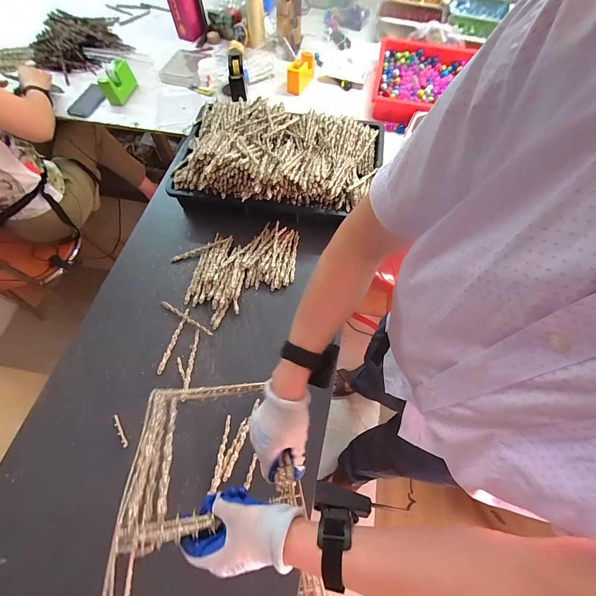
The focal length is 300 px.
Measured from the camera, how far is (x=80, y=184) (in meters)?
1.131

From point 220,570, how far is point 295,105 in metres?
1.276

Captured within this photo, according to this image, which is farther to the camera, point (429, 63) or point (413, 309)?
point (429, 63)

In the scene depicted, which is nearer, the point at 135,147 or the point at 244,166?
the point at 244,166

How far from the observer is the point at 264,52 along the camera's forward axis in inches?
45.45

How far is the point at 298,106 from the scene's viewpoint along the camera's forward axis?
1.116 m

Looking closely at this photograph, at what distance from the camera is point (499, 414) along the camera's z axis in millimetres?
252

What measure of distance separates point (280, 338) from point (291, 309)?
78 mm

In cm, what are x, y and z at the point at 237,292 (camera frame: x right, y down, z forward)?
(-14.8, -1.4, 74.2)

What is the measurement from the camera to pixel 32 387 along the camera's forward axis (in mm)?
1387

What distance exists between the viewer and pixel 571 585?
217 millimetres

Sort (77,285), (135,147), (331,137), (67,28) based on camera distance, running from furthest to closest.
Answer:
1. (135,147)
2. (77,285)
3. (67,28)
4. (331,137)

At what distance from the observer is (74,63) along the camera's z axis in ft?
3.399

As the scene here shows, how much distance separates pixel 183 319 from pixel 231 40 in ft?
3.627

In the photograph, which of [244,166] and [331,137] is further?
[331,137]

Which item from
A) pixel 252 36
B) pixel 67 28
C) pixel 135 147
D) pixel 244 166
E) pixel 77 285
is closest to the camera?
pixel 244 166

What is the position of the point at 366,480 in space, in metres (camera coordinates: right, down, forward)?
(0.247, 0.664, 1.094)

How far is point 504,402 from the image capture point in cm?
24.4

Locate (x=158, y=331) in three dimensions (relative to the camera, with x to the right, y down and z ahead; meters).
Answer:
(-0.326, 0.077, 0.705)

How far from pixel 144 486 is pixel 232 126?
0.885 meters

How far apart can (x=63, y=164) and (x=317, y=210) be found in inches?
37.25

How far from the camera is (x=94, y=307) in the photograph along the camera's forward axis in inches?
27.30

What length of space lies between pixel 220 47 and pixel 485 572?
167.1 centimetres
